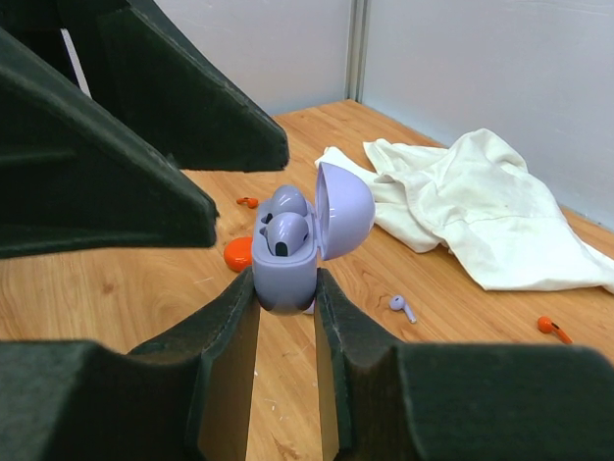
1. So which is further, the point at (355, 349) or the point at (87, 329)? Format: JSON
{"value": "point at (87, 329)"}
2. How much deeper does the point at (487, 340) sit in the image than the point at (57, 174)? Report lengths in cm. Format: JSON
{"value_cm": 29.5}
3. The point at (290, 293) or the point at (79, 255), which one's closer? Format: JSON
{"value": "point at (290, 293)"}
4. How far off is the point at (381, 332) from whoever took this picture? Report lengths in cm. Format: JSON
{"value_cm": 8.7}
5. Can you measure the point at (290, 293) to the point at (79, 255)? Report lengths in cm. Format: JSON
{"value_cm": 43.8}
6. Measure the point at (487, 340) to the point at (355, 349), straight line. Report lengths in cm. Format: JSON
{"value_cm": 36.3}
